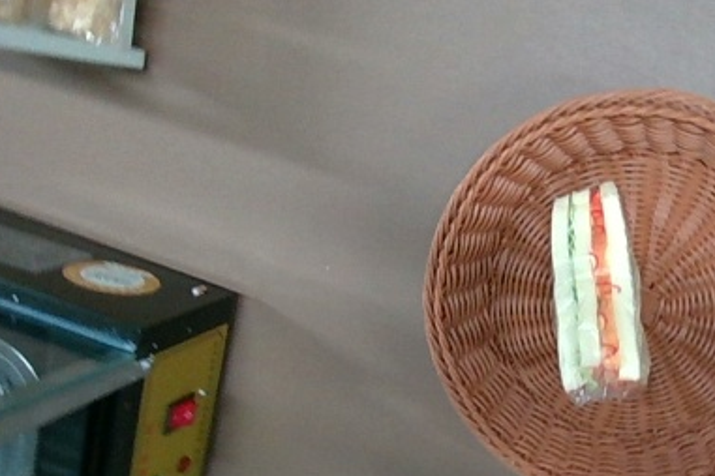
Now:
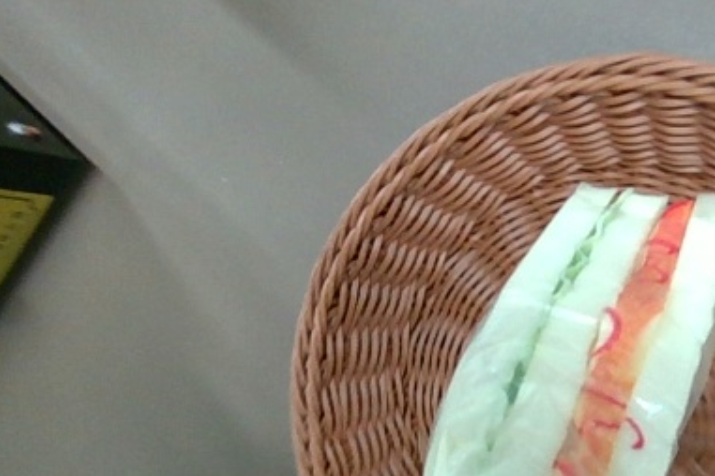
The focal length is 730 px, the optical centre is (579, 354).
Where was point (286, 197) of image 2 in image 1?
[372, 263]
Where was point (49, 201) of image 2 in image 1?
[226, 327]
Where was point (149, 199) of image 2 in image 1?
[284, 300]
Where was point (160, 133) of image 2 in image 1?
[273, 256]
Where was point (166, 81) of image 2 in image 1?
[262, 221]
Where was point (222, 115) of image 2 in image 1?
[309, 228]
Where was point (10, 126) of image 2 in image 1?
[193, 292]
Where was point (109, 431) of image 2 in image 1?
[322, 453]
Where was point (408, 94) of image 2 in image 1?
[423, 168]
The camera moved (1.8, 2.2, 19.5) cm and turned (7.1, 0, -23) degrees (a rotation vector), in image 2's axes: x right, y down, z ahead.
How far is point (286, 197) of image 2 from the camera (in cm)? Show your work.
Same point in image 1: (372, 263)
Lens distortion: small
Corrected for the turn = (372, 263) rotated by (-7.1, 0, 23) degrees = (408, 279)
Parallax in x = 408 − 286 = 122 px
Pixels from centre = 408 − 579 = -171 px
Depth = (focal length × move right − pixels from centre × move ahead) ÷ parallax = (730 × 1.8 − (-171) × 19.5) ÷ 122 = (1314 − (-3334.5)) ÷ 122 = 4648.5 ÷ 122 = 38.1 cm
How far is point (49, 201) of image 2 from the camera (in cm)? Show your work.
Same point in image 1: (226, 327)
Lens distortion: small
Corrected for the turn = (226, 327) rotated by (-7.1, 0, 23) degrees = (250, 280)
Parallax in x = 250 − 49 = 201 px
Pixels from centre = 250 − 579 = -329 px
Depth = (focal length × move right − pixels from centre × move ahead) ÷ parallax = (730 × 1.8 − (-329) × 19.5) ÷ 201 = (1314 − (-6415.5)) ÷ 201 = 7729.5 ÷ 201 = 38.5 cm
